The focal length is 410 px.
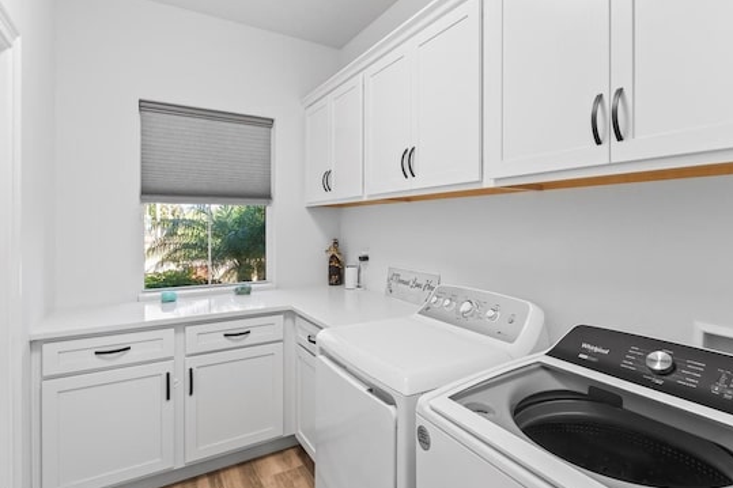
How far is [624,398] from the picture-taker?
1039 mm

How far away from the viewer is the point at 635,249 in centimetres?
132

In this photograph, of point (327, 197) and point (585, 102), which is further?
point (327, 197)

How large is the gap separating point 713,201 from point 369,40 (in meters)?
2.38

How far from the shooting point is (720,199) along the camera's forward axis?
1.11 metres

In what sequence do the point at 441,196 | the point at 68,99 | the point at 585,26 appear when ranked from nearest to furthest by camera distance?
1. the point at 585,26
2. the point at 441,196
3. the point at 68,99

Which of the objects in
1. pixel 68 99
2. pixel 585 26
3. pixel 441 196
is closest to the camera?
pixel 585 26

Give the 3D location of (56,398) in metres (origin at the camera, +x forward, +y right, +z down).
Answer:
(1.94, -1.41, 0.70)

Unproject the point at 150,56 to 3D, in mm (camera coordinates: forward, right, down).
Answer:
(2595, -1354, -1181)

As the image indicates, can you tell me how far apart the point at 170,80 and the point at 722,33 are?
2.78m

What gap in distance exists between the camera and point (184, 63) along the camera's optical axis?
2690 mm

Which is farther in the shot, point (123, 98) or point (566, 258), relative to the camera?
point (123, 98)

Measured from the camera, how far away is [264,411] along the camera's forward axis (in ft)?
7.93

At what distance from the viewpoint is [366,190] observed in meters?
2.29

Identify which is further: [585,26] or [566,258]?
[566,258]

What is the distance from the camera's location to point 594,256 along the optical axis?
4.76 ft

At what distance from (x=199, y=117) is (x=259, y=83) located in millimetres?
493

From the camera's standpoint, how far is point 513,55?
1.36 m

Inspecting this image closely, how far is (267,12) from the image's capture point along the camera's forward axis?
270cm

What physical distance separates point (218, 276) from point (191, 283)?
181 millimetres

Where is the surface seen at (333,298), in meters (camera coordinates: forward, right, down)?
(2.61, -0.20, 0.34)

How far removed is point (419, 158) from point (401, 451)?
119 centimetres

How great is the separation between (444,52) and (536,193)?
698 mm
